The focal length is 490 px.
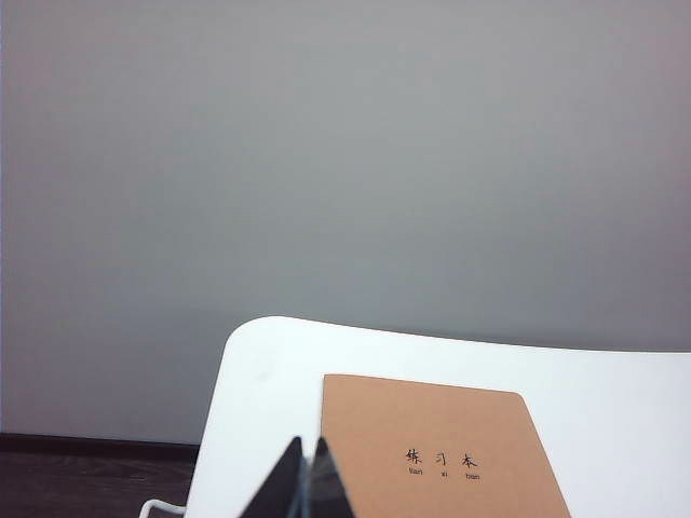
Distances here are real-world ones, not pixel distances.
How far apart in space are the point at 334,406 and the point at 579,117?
572 millimetres

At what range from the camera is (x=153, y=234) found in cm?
80.2

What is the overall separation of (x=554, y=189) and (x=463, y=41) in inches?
10.97

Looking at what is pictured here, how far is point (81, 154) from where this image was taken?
2.372ft

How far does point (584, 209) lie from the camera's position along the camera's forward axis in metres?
0.806

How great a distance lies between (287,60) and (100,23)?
9.39 inches

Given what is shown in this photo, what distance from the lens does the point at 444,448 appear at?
379 mm

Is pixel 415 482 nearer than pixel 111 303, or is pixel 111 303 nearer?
pixel 415 482

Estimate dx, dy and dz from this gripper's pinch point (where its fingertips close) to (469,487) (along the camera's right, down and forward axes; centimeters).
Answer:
(9.1, 12.4, 25.6)

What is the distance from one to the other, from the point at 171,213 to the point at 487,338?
2.027 ft

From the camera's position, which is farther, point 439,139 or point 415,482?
point 439,139

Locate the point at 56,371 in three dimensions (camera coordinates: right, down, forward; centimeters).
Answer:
(-58.6, 22.0, 96.9)

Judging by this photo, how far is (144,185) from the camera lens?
2.472ft

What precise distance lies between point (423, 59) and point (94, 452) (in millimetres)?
1067

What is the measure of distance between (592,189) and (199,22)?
0.628 metres

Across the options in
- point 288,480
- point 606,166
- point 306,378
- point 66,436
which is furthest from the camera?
point 66,436

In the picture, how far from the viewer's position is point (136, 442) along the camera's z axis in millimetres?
1082

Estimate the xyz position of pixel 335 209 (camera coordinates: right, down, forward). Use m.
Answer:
(-0.031, -0.081, 0.788)

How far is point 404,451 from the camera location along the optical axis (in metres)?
0.370

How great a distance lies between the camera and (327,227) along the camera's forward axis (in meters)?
0.806

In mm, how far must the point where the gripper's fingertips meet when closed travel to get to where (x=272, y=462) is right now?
279

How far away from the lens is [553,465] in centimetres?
38.2

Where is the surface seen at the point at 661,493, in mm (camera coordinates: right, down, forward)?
(232, 177, 371)

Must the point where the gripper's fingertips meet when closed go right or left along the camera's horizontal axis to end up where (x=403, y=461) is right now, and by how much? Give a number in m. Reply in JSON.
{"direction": "right", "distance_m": 0.045}

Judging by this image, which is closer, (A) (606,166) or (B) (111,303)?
(A) (606,166)

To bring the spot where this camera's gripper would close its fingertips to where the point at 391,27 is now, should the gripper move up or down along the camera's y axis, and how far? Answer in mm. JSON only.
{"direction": "up", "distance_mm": 342}

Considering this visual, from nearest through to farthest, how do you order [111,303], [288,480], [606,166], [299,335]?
1. [288,480]
2. [299,335]
3. [606,166]
4. [111,303]
